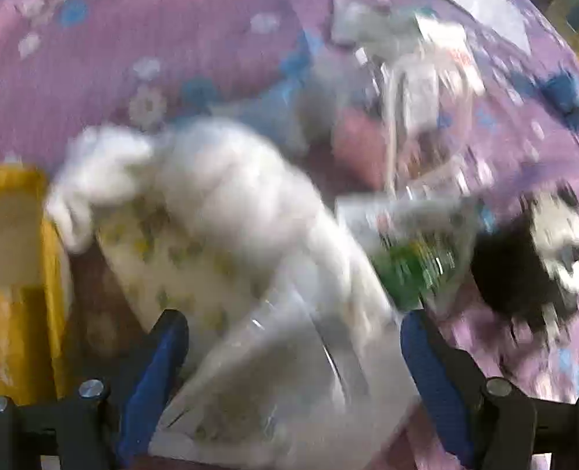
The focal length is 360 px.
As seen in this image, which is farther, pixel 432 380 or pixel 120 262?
pixel 120 262

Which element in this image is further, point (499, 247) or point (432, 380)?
point (499, 247)

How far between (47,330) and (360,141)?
0.146m

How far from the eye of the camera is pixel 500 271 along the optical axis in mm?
166

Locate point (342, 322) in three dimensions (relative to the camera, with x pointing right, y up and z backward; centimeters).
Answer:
(1.9, -3.1, -12.3)

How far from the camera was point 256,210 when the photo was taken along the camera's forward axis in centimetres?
11.3

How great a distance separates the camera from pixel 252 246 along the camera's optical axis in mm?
116

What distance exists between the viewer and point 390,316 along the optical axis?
141 millimetres

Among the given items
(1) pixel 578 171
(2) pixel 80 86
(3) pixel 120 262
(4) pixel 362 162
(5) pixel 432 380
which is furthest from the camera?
(1) pixel 578 171

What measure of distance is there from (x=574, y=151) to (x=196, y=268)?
36.6 centimetres

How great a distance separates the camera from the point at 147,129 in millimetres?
179

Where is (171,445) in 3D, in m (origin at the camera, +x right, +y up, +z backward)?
(-0.046, -0.083, -0.118)

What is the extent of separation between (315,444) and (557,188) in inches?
7.13

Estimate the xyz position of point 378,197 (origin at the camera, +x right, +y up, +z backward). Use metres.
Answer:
(0.039, 0.016, -0.153)

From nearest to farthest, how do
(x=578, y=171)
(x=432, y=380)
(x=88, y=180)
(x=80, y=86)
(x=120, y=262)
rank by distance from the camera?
1. (x=432, y=380)
2. (x=88, y=180)
3. (x=120, y=262)
4. (x=80, y=86)
5. (x=578, y=171)

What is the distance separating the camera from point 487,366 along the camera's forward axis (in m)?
0.167

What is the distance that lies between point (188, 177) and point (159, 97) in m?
0.108

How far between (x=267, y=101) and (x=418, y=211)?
9.5 centimetres

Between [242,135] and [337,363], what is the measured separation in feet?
0.286

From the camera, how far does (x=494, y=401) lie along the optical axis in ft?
0.217

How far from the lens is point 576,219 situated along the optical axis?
156mm

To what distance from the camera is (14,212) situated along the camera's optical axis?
0.128 metres
